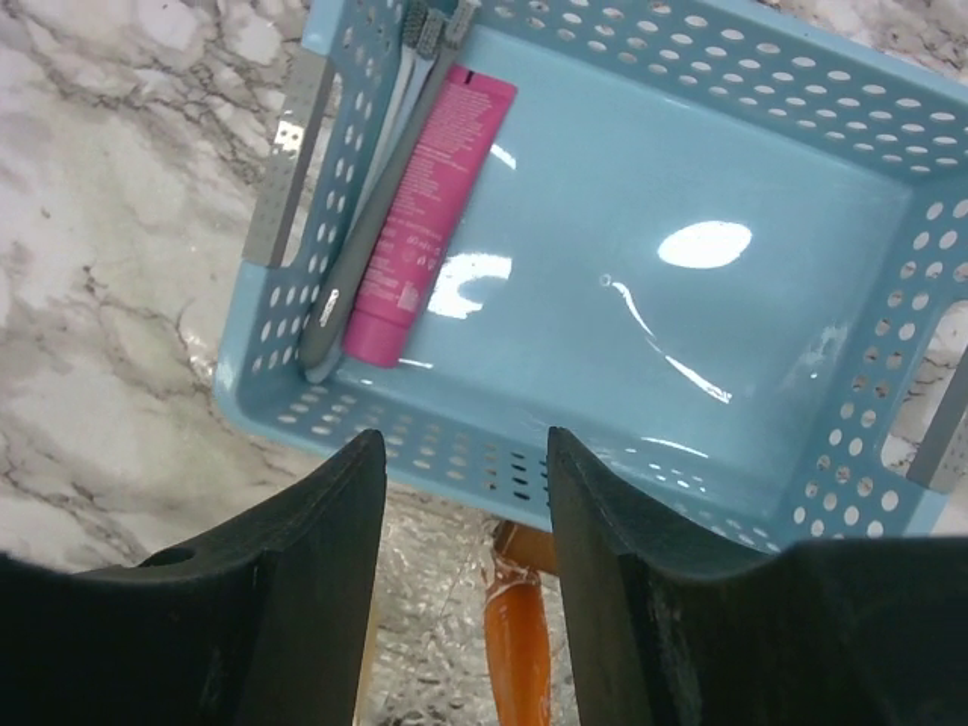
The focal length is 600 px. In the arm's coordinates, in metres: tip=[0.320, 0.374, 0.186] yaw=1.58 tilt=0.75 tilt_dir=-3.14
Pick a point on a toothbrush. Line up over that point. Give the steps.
Toothbrush: at (330, 310)
Going straight down, the gripper lands at: (478, 368)
Offset right in the picture ≈ -0.069 m
Offset up in the picture ≈ 0.033 m
Picture right, in the arm's axes = (cos(yaw), sin(yaw)) = (cos(1.58), sin(1.58)) = (-0.009, 1.000)
Picture up, in the arm's axes = (-sin(yaw), cos(yaw)) = (-1.000, -0.009)
Move = offset right × picture right + offset up × picture up = -0.069 × (-0.009, 1.000) + 0.033 × (-1.000, -0.009) = (-0.032, -0.069) m
Goal = tip + move = (0.320, 0.374) + (-0.032, -0.069) = (0.288, 0.305) m
Length of the move = √((-0.032)² + (-0.069)²) = 0.076 m
Lined up before moving (within 0.02 m)? 0.076 ≥ 0.02, so no
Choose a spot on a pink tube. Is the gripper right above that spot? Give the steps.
Pink tube: at (462, 127)
Going straight down, the gripper lands at: (478, 368)
Offset right in the picture ≈ -0.006 m
Offset up in the picture ≈ 0.117 m
Picture right, in the arm's axes = (cos(yaw), sin(yaw)) = (cos(1.58), sin(1.58)) = (-0.009, 1.000)
Picture up, in the arm's axes = (-sin(yaw), cos(yaw)) = (-1.000, -0.009)
Move = offset right × picture right + offset up × picture up = -0.006 × (-0.009, 1.000) + 0.117 × (-1.000, -0.009) = (-0.117, -0.007) m
Goal = tip + move = (0.320, 0.374) + (-0.117, -0.007) = (0.203, 0.367) m
Length of the move = √((-0.117)² + (-0.007)²) = 0.117 m
Lined up (within 0.02 m)? 0.117 ≥ 0.02, so no
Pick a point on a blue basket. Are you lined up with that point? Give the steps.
Blue basket: at (701, 273)
Going straight down, the gripper lands at: (478, 368)
Offset right in the picture ≈ 0.115 m
Offset up in the picture ≈ 0.048 m
Picture right, in the arm's axes = (cos(yaw), sin(yaw)) = (cos(1.58), sin(1.58)) = (-0.009, 1.000)
Picture up, in the arm's axes = (-sin(yaw), cos(yaw)) = (-1.000, -0.009)
Move = offset right × picture right + offset up × picture up = 0.115 × (-0.009, 1.000) + 0.048 × (-1.000, -0.009) = (-0.049, 0.115) m
Goal = tip + move = (0.320, 0.374) + (-0.049, 0.115) = (0.271, 0.489) m
Length of the move = √((-0.049)² + 0.115²) = 0.125 m
Lined up (within 0.02 m)? 0.125 ≥ 0.02, so no
